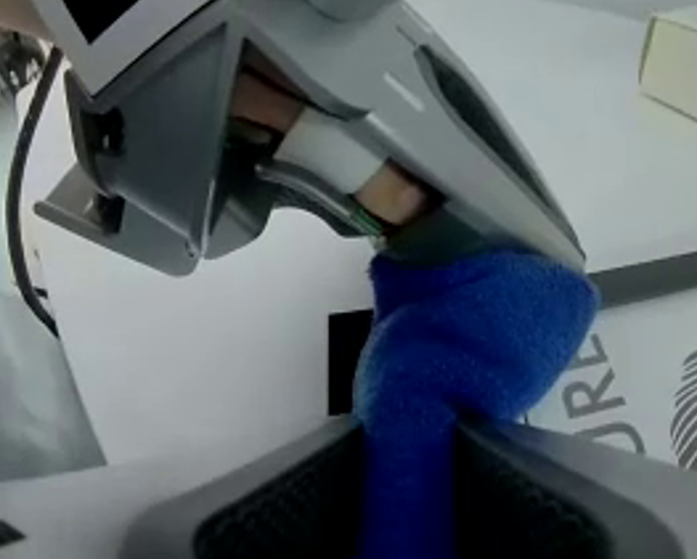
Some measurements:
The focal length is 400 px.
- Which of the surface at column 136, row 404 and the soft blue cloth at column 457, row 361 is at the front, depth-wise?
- The soft blue cloth at column 457, row 361
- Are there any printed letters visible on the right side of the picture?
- Yes, there are.
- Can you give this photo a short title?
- Two Grippers, One Blue Cloth
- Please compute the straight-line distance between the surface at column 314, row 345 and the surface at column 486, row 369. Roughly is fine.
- 8 centimetres
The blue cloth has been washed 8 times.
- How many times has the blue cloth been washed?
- The blue cloth has been washed 8 times.
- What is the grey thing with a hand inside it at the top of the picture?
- A hand-held gripper
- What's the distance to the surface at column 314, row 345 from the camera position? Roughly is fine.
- 16 centimetres
